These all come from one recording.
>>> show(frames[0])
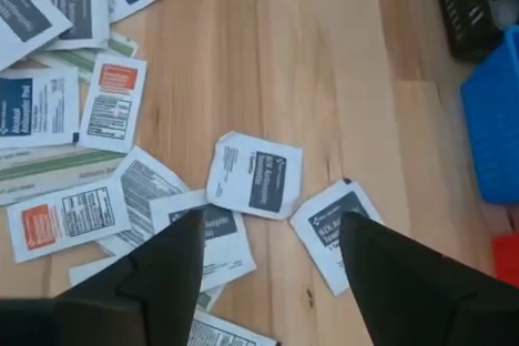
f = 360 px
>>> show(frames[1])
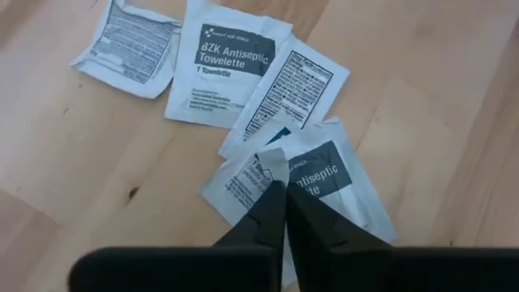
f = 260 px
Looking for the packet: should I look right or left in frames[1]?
Left.
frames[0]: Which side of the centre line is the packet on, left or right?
Left.
